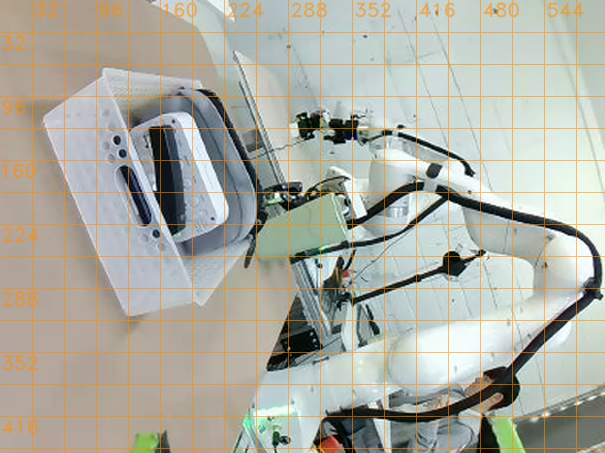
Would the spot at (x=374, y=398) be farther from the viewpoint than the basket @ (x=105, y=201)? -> yes
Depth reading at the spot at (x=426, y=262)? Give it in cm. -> 354.2 cm
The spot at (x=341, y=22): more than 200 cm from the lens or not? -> yes
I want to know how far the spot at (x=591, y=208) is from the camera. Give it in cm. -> 341.6 cm
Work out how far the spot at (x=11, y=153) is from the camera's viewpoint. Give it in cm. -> 38.7 cm
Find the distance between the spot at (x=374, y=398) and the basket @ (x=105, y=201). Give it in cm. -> 72.7 cm
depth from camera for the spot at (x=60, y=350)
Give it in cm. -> 37.0 cm
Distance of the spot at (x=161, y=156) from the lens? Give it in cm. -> 55.4 cm
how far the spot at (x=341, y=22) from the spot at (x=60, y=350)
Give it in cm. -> 336.8 cm
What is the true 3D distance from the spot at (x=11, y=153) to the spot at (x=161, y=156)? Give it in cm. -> 18.5 cm
